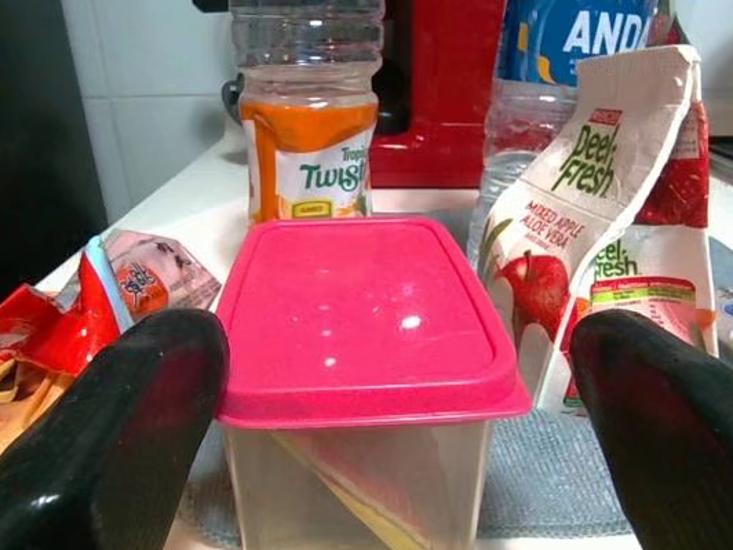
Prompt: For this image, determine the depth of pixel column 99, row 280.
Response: 5.7 inches

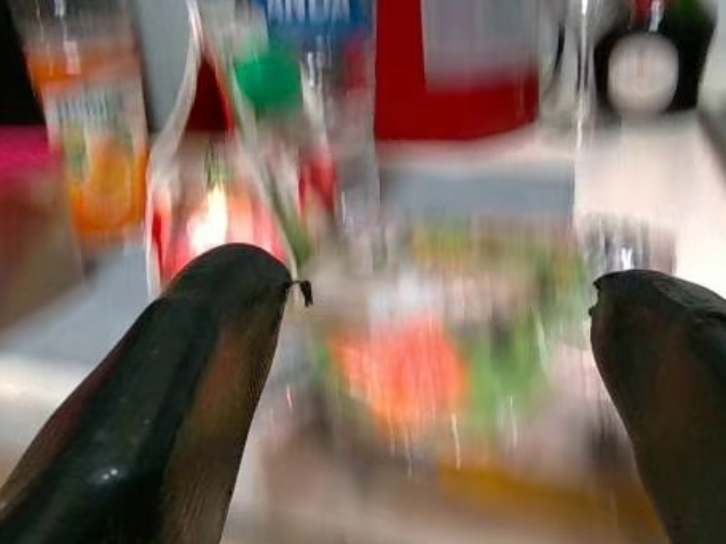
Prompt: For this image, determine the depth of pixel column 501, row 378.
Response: 6.1 inches

